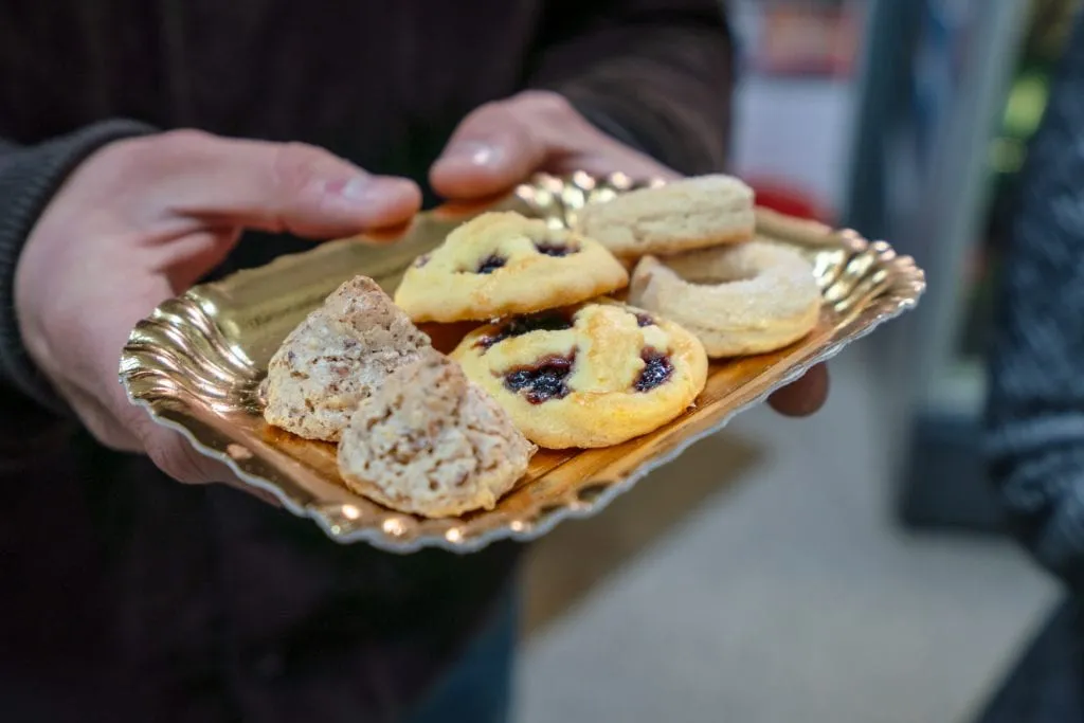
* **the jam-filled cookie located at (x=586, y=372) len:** 6.7 cm
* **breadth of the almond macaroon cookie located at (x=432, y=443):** 4.6 cm
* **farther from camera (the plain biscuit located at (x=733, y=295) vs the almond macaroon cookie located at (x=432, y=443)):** the plain biscuit
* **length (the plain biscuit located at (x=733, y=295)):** 5.7 cm
